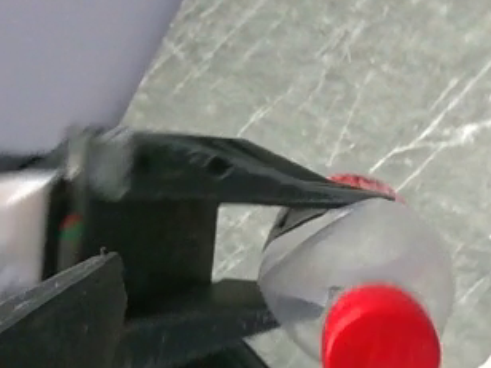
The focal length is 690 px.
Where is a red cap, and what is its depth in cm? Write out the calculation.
Location: (380, 346)
Opposite edges: (321, 348), (440, 348)
Span in the image = 440 - 321 = 119 px
True span: about 3.0 cm
Depth = focal length * true span / span in the image = 690 * 3.0 / 119 = 17.4 cm
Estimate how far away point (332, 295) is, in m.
0.22
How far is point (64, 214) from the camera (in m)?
0.23
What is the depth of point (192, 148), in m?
0.24
